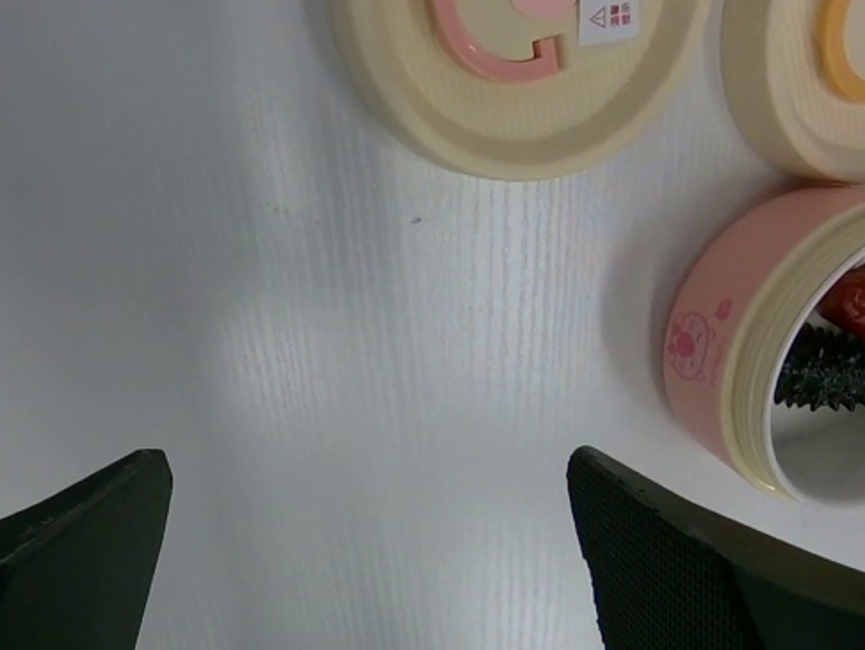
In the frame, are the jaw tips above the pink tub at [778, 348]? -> no
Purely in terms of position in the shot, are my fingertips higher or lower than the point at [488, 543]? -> higher
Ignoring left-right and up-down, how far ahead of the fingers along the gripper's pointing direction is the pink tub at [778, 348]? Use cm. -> 6.9
